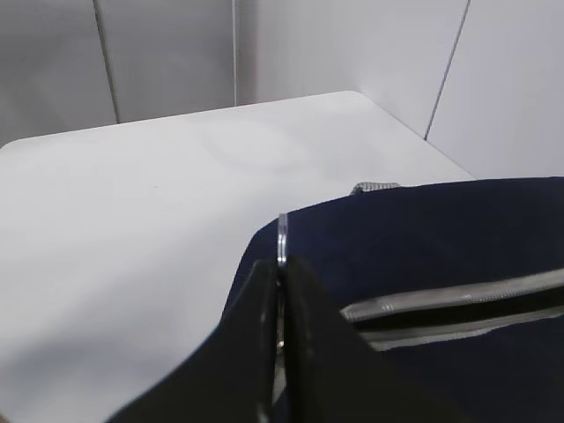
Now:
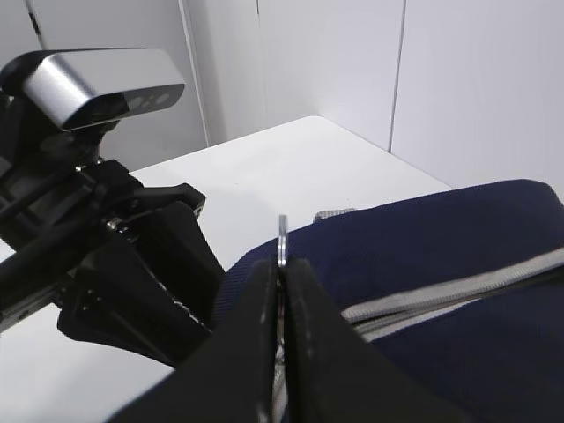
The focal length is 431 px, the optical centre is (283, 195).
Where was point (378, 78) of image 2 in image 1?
[428, 61]
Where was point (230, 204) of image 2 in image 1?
[257, 167]
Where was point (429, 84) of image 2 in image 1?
[482, 74]
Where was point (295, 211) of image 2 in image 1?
[322, 185]
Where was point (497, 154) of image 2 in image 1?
[541, 157]
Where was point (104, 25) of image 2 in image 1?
out of view
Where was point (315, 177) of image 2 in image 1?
[346, 154]
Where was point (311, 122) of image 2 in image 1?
[348, 97]
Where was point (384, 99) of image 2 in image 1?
[430, 83]
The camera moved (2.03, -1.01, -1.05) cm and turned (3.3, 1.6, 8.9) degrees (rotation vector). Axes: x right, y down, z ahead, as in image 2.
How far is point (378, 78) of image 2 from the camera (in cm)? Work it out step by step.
Same point in image 1: (428, 61)
Lens distortion: small
Without the rotation = (428, 61) rotated by (-3.3, -1.6, -8.9) degrees = (392, 69)
Shift in x = 392 - 378 = 14 px
Pixels from centre = 392 - 283 = 109 px
Depth = (focal length × move right - pixels from centre × move ahead) / shift = (431 × 2.03 - 109 × (-1.05)) / 14 = (874.93 - (-114.45)) / 14 = 989.38 / 14 = 70.7 cm
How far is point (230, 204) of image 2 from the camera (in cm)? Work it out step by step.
Same point in image 1: (257, 167)
Lens distortion: small
Without the rotation = (257, 167) rotated by (-3.3, -1.6, -8.9) degrees = (243, 197)
Shift in x = 243 - 230 = 13 px
Pixels from centre = 243 - 283 = -40 px
Depth = (focal length × move right - pixels from centre × move ahead) / shift = (431 × 2.03 - (-40) × (-1.05)) / 13 = (874.93 - 42) / 13 = 832.93 / 13 = 64.1 cm
